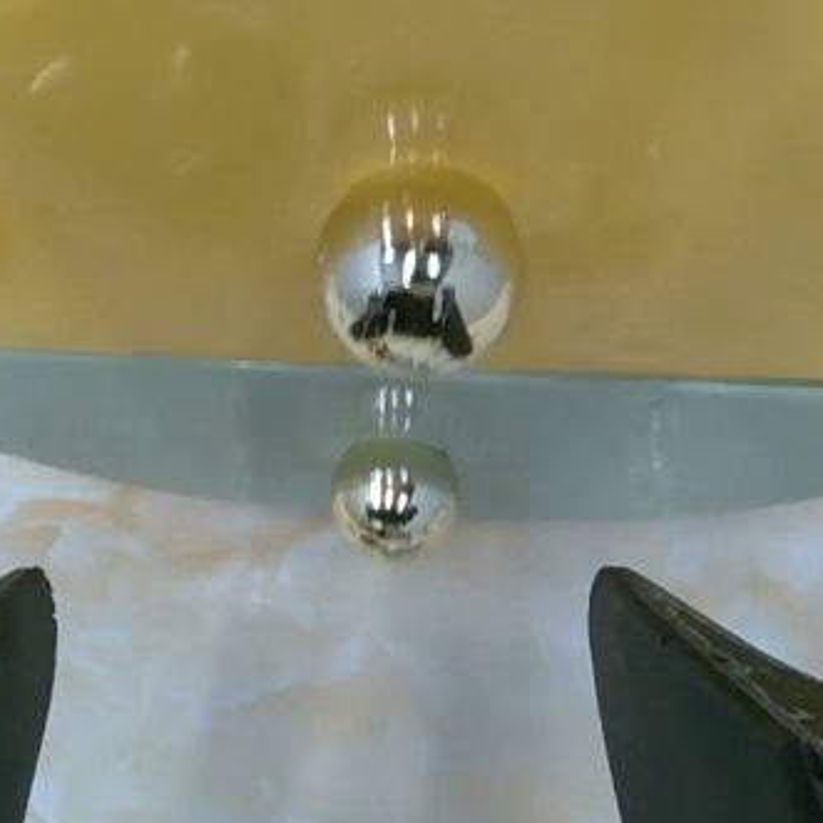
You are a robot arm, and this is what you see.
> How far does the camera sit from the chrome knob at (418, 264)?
Close to 11.0cm.
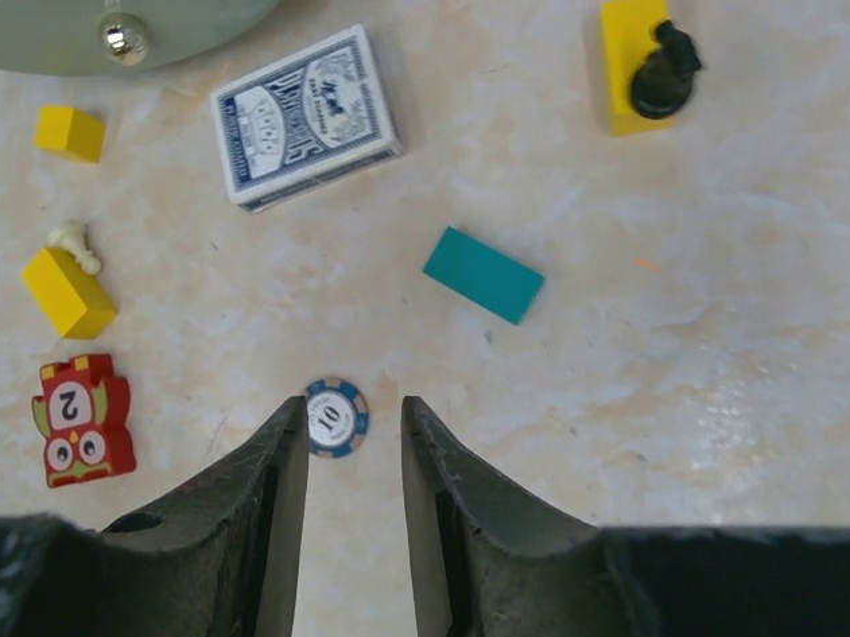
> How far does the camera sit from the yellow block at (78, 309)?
Close to 31.8cm.
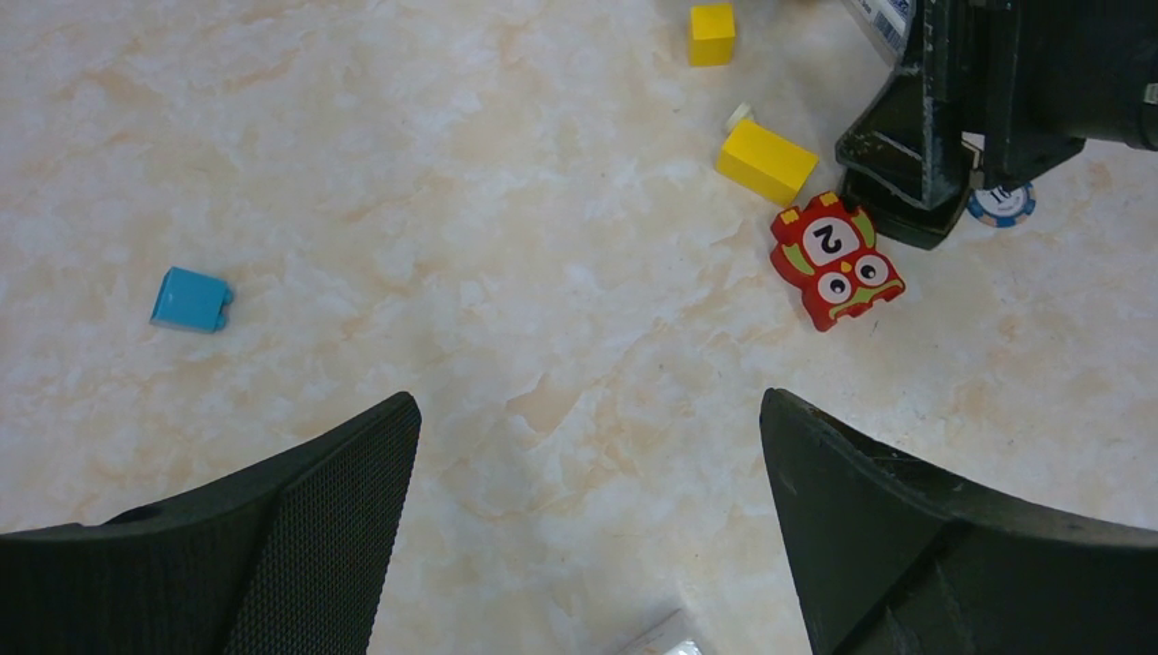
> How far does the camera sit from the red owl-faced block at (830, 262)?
Close to 31.6cm.
